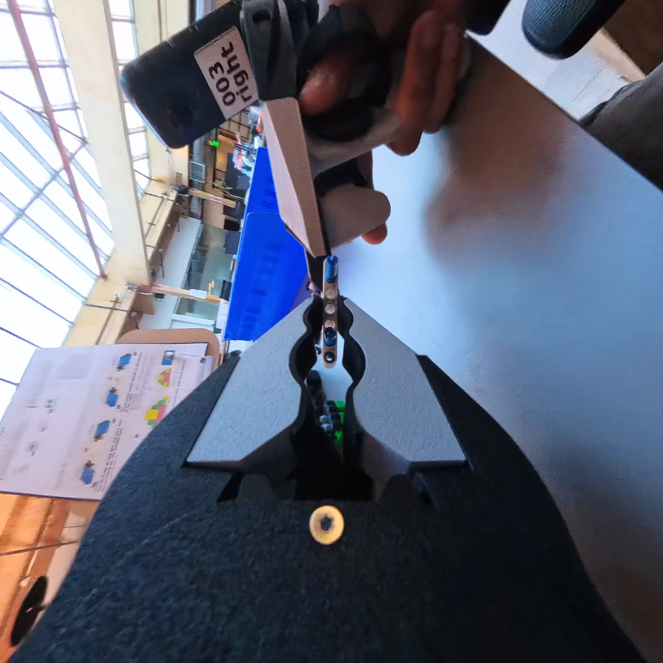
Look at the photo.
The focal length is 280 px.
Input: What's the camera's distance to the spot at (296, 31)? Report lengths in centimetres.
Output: 15.9
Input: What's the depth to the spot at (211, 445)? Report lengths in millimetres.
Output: 67
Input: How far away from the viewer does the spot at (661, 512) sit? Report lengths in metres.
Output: 0.070
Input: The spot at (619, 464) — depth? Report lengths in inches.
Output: 3.1
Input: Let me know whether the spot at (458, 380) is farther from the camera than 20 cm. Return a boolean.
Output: false
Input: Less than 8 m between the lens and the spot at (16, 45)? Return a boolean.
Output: true
